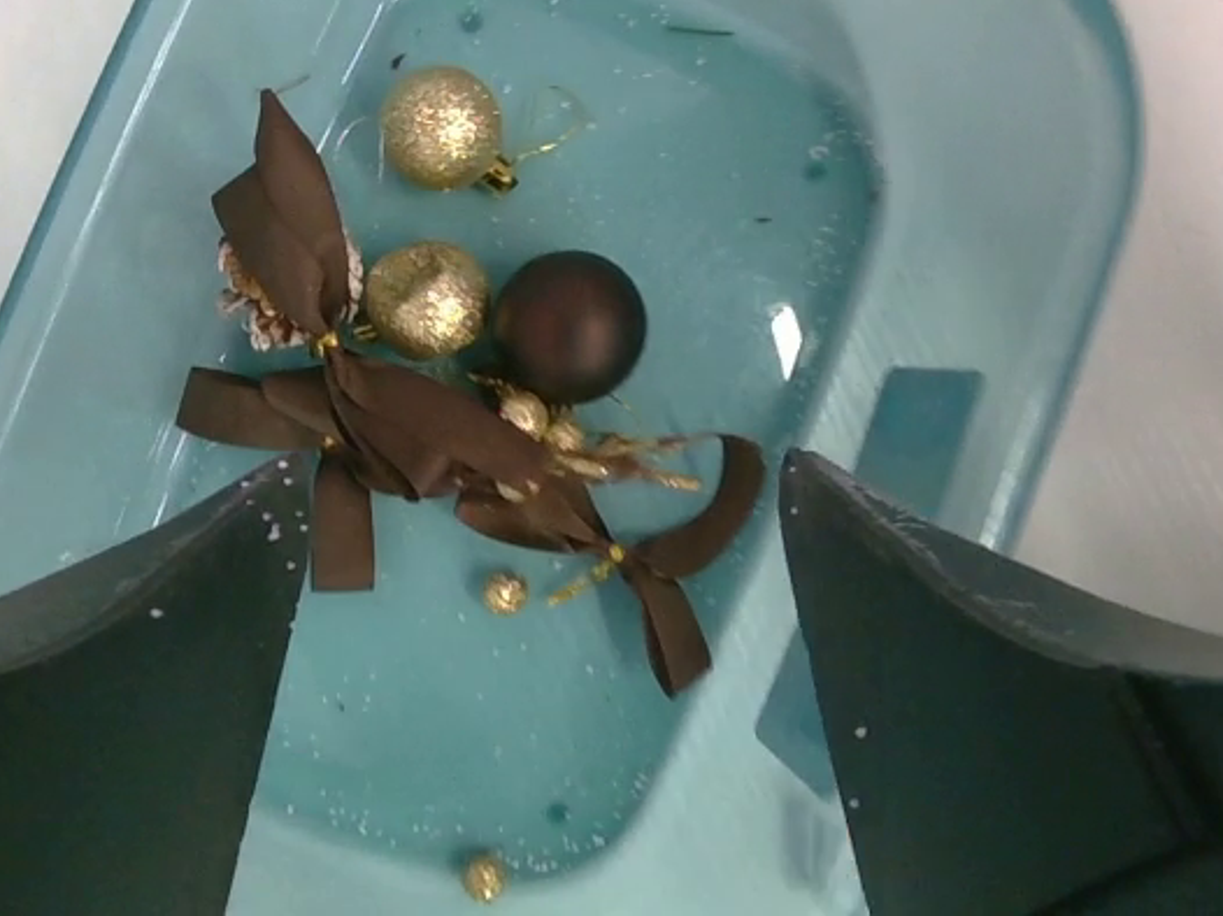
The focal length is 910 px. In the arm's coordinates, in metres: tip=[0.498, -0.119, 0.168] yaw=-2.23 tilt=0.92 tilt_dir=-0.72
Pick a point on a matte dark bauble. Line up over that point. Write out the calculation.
Matte dark bauble: pixel (573, 312)
Spot straight below the gripper: (522, 439)
Error right in the image: about 0.015 m
Error up in the image: about 0.038 m
Image right, in the arm's axes = (cos(yaw), sin(yaw)) = (cos(-2.23), sin(-2.23)) = (-0.612, -0.790)
Image up, in the arm's axes = (-sin(yaw), cos(yaw)) = (0.790, -0.612)
Move = error right * image right + error up * image up = 0.015 * (-0.612, -0.790) + 0.038 * (0.790, -0.612) = (0.021, -0.035) m
New position = tip + move = (0.498, -0.119) + (0.021, -0.035) = (0.519, -0.154) m
Distance to move = sqrt(0.021^2 + (-0.035)^2) = 0.041 m
Lined up before moving (within 0.02 m)? 0.041 >= 0.02, so no
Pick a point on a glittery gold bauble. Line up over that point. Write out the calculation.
Glittery gold bauble: pixel (426, 289)
Spot straight below the gripper: (522, 439)
Error right in the image: about -0.029 m
Error up in the image: about 0.045 m
Image right, in the arm's axes = (cos(yaw), sin(yaw)) = (cos(-2.23), sin(-2.23)) = (-0.612, -0.790)
Image up, in the arm's axes = (-sin(yaw), cos(yaw)) = (0.790, -0.612)
Move = error right * image right + error up * image up = -0.029 * (-0.612, -0.790) + 0.045 * (0.790, -0.612) = (0.053, -0.005) m
New position = tip + move = (0.498, -0.119) + (0.053, -0.005) = (0.551, -0.124) m
Distance to move = sqrt(0.053^2 + (-0.005)^2) = 0.053 m
Lined up before moving (within 0.02 m)? 0.053 >= 0.02, so no
